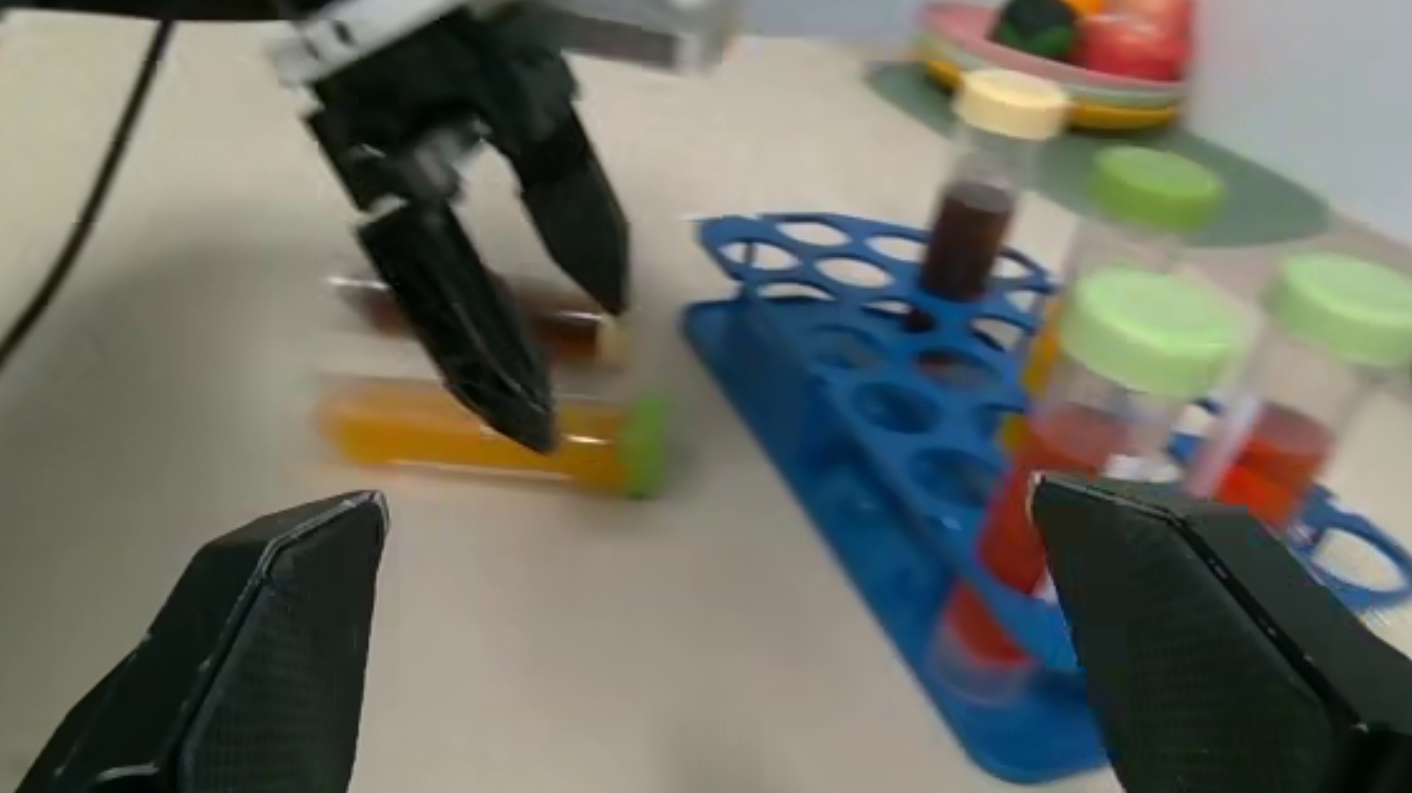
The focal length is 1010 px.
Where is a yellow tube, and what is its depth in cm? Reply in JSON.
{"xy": [380, 423], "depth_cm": 29.9}
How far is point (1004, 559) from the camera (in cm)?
23.7
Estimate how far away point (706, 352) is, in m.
0.376
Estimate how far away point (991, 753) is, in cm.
24.4
